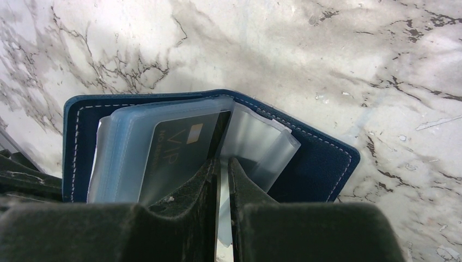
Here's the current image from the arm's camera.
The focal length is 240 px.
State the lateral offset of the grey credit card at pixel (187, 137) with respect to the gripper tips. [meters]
left by 0.017m

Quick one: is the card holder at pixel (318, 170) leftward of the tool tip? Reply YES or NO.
NO

